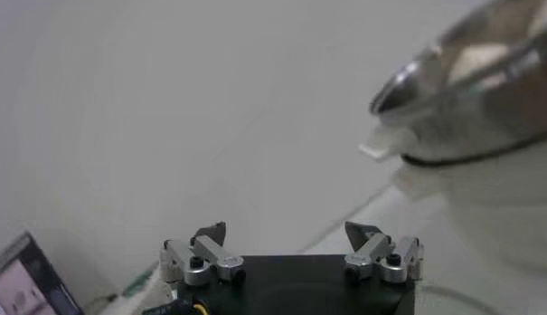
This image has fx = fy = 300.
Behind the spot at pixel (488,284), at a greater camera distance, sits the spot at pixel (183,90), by 344 millimetres.
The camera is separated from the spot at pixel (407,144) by 302 millimetres.
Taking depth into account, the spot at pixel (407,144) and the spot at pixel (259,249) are 517 millimetres apart.
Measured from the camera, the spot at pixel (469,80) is 228 millimetres away.
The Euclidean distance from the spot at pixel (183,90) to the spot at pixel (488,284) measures 632 millimetres.
